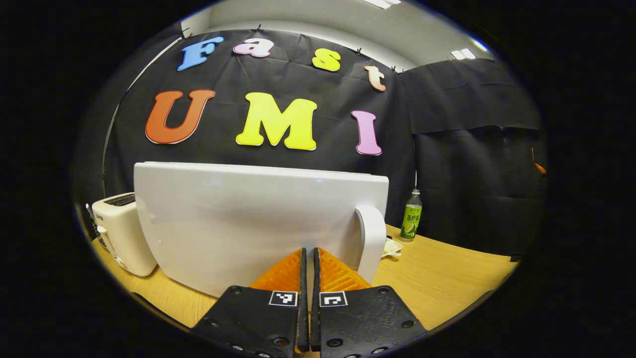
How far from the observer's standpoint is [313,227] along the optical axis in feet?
0.470

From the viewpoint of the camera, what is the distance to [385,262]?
0.327m

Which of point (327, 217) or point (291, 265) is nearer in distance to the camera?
point (291, 265)

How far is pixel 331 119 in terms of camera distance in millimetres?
690

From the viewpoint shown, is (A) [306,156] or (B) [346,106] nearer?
(A) [306,156]

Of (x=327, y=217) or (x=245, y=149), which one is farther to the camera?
(x=245, y=149)

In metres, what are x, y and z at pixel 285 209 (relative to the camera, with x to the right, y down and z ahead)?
(-0.026, 0.028, 0.136)

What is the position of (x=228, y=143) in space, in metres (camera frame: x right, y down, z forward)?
(-0.322, -0.160, 0.515)

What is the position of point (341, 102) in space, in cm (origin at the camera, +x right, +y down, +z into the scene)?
(13.4, -46.1, 71.5)

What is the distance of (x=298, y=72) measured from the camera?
0.621 meters

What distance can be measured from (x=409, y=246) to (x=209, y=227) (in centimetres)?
52.6

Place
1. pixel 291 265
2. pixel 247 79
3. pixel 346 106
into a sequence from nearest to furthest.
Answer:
pixel 291 265
pixel 247 79
pixel 346 106

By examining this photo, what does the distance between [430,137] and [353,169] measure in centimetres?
63.2

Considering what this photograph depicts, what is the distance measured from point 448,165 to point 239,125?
3.670 ft

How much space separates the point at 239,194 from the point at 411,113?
4.009ft

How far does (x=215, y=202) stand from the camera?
0.391 feet

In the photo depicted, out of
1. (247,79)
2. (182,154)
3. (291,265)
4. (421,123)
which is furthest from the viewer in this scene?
(421,123)

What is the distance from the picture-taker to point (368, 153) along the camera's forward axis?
0.759m

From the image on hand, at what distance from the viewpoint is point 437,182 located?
776mm

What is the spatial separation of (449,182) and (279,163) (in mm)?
953

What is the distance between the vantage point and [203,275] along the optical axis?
11.5 centimetres

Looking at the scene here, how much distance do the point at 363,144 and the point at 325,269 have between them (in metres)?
0.743

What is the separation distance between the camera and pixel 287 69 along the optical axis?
1.954 feet
